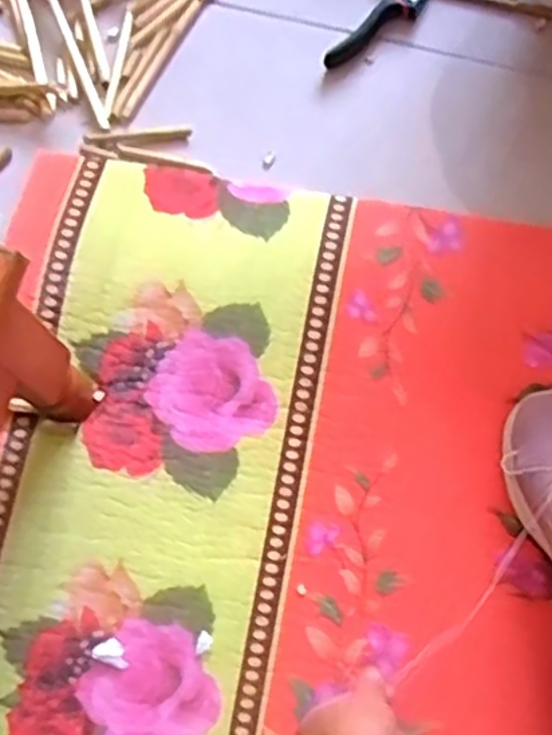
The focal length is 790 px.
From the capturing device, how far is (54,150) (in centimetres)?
72.9

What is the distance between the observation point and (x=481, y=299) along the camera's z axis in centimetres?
65.5

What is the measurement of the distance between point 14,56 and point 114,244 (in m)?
0.209

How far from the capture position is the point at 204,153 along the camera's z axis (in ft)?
2.392

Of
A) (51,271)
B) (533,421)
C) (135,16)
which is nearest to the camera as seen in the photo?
(533,421)

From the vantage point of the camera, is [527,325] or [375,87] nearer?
[527,325]

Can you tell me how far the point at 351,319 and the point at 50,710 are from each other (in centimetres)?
37.9

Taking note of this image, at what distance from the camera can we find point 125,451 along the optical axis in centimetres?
64.6

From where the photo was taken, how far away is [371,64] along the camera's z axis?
0.741 m

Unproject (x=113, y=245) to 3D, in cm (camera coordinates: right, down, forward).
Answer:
(-13.2, -9.8, 68.8)

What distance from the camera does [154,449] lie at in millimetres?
644

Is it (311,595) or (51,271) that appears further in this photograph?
(51,271)

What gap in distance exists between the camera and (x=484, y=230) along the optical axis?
0.676 meters

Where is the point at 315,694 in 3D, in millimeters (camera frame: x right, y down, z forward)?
(30, 245, 574)

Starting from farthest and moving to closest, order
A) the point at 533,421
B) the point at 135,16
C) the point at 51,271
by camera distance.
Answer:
the point at 135,16
the point at 51,271
the point at 533,421

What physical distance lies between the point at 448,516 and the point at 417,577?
0.180 feet

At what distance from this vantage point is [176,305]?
0.667m

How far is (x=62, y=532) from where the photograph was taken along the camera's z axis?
629 millimetres

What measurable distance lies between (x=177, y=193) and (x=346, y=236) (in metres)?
0.148

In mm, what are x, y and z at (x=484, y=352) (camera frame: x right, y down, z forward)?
(173, -12, 643)

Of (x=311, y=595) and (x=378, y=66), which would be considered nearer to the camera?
(x=311, y=595)

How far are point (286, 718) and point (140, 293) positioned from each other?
1.167 feet

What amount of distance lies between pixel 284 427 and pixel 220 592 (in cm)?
13.8
